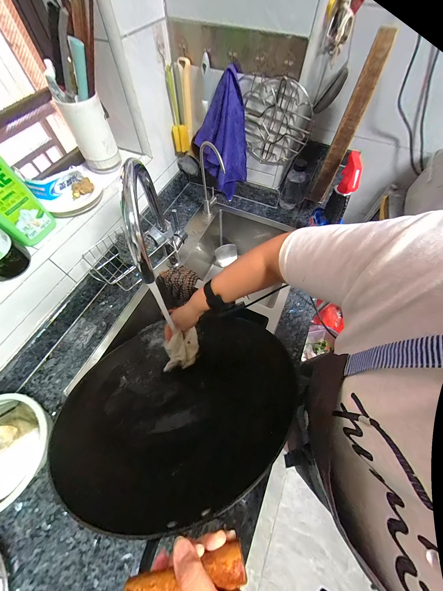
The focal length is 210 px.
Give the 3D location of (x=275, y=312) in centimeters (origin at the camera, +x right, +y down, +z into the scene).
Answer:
(15.4, 5.0, 59.6)

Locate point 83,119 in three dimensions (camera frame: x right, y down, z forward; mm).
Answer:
(-311, -399, 472)

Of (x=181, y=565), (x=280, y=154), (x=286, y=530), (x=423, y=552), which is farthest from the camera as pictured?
(x=286, y=530)

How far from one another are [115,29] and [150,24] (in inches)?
4.76

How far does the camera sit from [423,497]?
159 mm

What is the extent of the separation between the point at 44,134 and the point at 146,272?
504mm

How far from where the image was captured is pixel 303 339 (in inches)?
21.99

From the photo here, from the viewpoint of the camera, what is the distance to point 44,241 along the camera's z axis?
47.6 cm

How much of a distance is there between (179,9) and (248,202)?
2.352ft

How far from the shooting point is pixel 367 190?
112.4 cm

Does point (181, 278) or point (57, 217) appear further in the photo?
point (181, 278)

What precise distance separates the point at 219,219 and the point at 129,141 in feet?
1.230

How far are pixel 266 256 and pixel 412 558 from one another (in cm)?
35.0

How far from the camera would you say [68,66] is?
40.8 centimetres

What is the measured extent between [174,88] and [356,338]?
2.717 ft

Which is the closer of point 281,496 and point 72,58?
point 72,58

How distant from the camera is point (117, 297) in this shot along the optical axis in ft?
2.017

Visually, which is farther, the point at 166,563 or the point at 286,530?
the point at 286,530

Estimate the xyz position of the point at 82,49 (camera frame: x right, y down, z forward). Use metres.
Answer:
(-0.267, -0.471, 0.400)

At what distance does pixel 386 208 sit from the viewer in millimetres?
821

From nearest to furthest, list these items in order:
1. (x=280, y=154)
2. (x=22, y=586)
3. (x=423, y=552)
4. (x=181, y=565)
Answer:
1. (x=423, y=552)
2. (x=181, y=565)
3. (x=22, y=586)
4. (x=280, y=154)

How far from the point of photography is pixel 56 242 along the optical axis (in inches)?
19.16

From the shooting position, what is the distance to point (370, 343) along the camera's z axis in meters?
0.221
